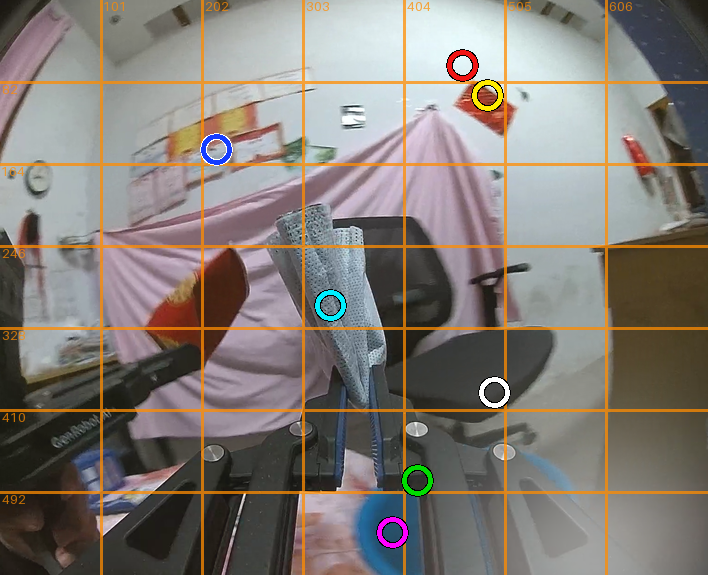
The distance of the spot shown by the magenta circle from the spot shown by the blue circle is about 158.7 cm.
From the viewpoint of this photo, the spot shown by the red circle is 129.5 cm away.
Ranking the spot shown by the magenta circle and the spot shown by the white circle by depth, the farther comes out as the spot shown by the white circle.
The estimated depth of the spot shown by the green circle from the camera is 6.2 cm.
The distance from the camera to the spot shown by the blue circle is 121.1 cm.
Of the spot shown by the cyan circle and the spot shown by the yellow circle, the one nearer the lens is the spot shown by the cyan circle.
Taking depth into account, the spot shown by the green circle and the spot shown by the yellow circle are 189.1 cm apart.
